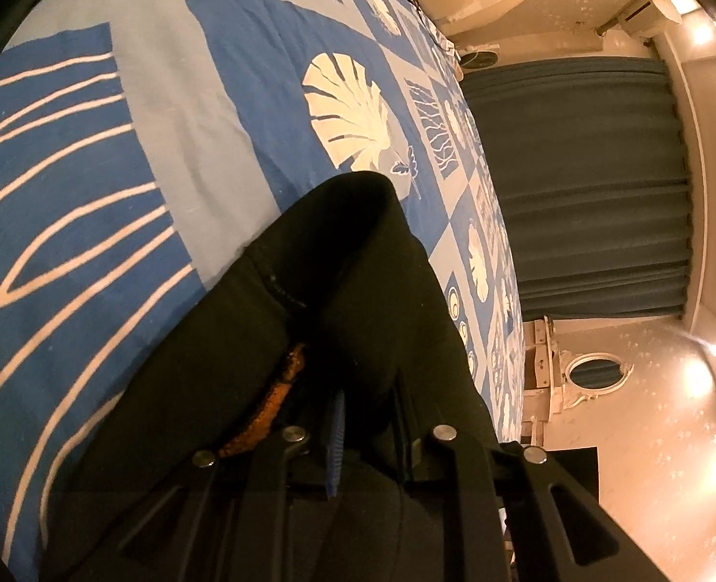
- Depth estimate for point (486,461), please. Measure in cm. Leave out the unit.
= 5.8
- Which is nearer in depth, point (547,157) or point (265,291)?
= point (265,291)
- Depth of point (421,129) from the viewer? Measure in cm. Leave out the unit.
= 30.8
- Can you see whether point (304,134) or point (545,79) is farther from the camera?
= point (545,79)
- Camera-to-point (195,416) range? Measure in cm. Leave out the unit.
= 6.2
